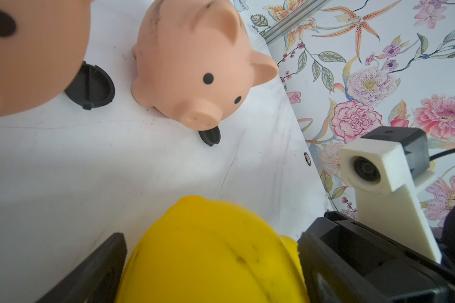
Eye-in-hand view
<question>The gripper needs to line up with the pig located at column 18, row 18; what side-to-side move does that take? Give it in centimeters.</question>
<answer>5.5 cm left or so.</answer>
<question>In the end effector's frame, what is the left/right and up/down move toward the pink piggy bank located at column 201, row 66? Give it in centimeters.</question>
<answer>Move the gripper 0.8 cm left and 7.0 cm up.</answer>
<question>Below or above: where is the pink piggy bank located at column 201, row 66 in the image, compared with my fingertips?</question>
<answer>The pink piggy bank located at column 201, row 66 appears above the fingertips in the image.</answer>
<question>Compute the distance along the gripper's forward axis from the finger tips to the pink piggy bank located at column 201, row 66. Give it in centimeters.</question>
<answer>Close to 7.3 cm.</answer>
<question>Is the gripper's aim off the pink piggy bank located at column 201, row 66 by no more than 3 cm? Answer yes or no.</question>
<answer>No</answer>
